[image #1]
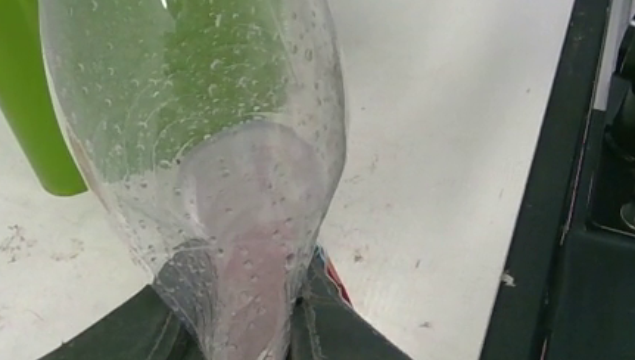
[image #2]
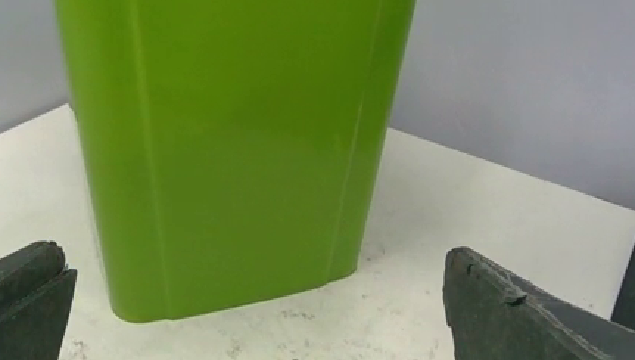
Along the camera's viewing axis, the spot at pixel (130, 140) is 43.0 cm out.
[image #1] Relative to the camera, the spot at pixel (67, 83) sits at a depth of 8.9 cm.
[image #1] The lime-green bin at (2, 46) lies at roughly 40.2 cm from the camera.
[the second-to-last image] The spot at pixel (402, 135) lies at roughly 55.9 cm from the camera.
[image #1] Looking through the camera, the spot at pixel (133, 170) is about 9.0 cm away.
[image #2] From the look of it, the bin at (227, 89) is 43.3 cm from the camera.
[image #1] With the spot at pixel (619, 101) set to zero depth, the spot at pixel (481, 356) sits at -15.3 cm.
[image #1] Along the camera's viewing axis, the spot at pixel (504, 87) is 60.2 cm out.
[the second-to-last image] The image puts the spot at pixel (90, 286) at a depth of 45.2 cm.
